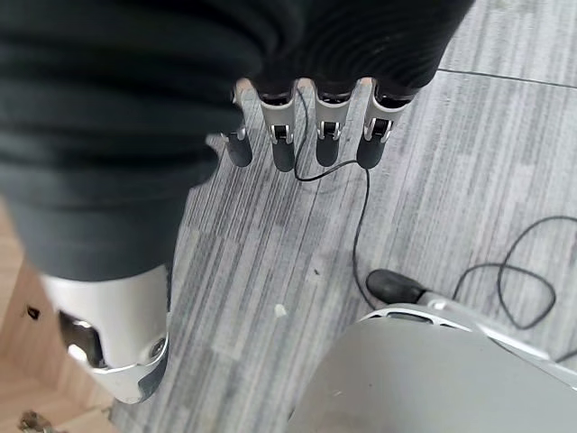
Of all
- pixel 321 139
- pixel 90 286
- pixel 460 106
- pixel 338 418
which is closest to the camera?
pixel 90 286

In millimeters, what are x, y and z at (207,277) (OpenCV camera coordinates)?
(-164, 116, 705)

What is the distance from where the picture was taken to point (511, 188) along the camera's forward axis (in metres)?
0.557

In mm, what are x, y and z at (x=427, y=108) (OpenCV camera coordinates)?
(332, -264, 620)

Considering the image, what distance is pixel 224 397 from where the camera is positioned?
65.0 centimetres

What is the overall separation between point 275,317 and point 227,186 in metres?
0.343

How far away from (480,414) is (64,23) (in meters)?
0.187

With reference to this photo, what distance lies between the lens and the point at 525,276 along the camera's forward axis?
52.9 cm

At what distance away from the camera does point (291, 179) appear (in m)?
0.684

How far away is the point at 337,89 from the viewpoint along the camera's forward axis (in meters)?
0.111

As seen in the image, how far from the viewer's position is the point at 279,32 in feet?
0.202

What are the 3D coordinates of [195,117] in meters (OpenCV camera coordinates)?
(-0.018, -0.025, 0.064)

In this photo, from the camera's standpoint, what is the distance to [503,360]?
0.185 meters

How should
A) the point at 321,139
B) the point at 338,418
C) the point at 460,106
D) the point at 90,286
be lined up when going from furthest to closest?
the point at 460,106 > the point at 321,139 > the point at 338,418 > the point at 90,286

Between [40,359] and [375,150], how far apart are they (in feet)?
2.964

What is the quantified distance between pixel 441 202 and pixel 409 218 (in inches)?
2.69

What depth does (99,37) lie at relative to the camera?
0.133 ft

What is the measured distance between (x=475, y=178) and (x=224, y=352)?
657 millimetres

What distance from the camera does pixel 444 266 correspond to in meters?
0.570

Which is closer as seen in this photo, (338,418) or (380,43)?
(380,43)

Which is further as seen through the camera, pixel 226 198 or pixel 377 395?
pixel 226 198

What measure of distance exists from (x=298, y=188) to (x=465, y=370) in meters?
0.545
